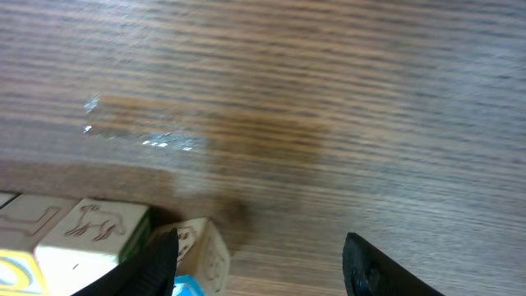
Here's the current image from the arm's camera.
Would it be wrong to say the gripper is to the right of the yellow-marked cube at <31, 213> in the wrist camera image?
no
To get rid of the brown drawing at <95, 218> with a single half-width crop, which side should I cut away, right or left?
left
